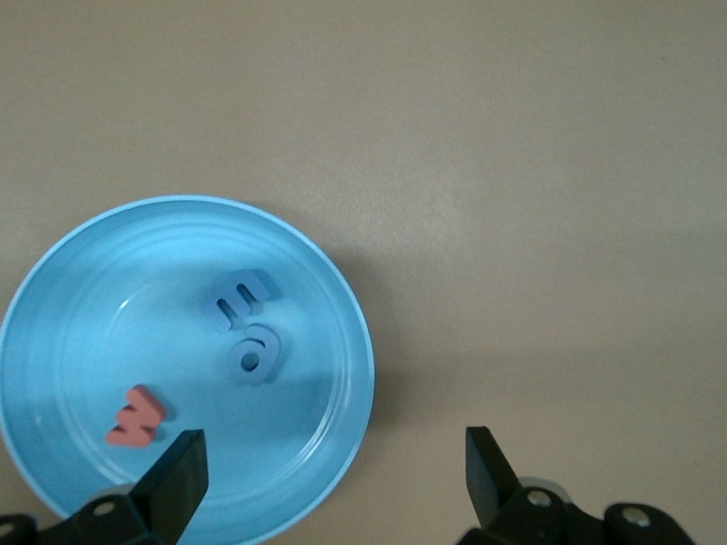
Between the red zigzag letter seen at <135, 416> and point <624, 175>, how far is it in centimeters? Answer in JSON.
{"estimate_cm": 32.9}
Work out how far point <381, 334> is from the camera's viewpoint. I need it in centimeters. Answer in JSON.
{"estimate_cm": 26.8}
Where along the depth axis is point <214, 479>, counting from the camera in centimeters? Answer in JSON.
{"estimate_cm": 25.7}
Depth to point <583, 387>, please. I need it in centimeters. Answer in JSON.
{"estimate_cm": 28.1}
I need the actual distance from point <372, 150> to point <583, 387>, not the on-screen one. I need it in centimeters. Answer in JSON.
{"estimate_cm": 20.2}
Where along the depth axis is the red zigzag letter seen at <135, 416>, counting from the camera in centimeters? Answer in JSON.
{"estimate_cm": 24.7}
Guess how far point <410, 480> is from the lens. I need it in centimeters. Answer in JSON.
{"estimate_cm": 27.4}
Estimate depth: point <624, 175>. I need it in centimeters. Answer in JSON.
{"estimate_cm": 27.7}
